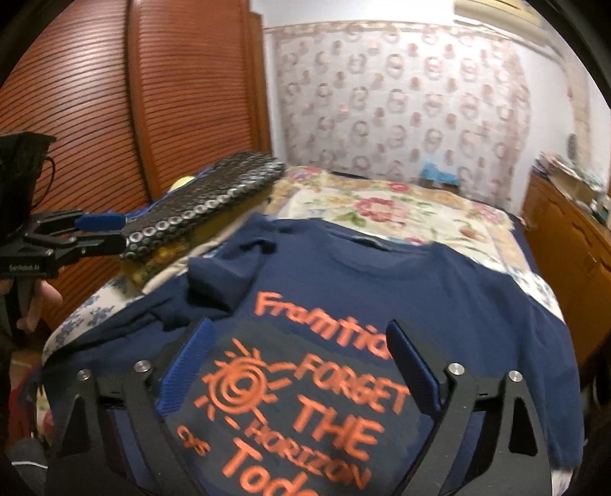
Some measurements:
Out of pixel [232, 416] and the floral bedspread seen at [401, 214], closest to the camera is pixel [232, 416].
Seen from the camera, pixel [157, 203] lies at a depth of 0.38 metres.
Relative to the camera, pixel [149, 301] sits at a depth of 0.24 metres.
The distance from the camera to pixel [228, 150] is 1.09 metres.
